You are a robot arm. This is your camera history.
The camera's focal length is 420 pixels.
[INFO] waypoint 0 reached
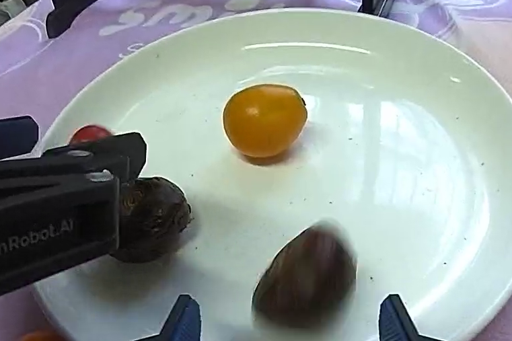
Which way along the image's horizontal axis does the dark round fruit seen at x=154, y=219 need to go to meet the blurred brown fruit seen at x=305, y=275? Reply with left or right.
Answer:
right
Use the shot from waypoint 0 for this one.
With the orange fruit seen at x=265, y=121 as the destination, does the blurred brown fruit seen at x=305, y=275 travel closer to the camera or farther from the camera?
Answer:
farther
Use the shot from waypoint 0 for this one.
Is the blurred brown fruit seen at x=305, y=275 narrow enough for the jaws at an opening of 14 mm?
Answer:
No.
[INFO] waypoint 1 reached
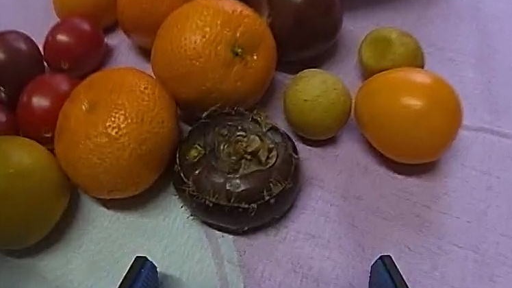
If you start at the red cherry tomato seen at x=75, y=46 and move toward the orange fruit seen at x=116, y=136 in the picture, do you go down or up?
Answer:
down
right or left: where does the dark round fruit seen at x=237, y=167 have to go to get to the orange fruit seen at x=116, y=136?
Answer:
left
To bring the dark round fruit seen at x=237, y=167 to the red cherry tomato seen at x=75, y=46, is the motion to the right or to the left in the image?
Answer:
left
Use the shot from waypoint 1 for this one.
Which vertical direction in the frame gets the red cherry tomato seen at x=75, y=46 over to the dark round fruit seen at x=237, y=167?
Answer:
down
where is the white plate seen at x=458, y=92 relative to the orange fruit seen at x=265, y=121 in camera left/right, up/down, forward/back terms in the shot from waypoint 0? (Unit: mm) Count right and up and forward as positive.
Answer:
[109, 25, 25]
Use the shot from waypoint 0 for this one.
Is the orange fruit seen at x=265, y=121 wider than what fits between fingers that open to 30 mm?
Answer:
Yes.
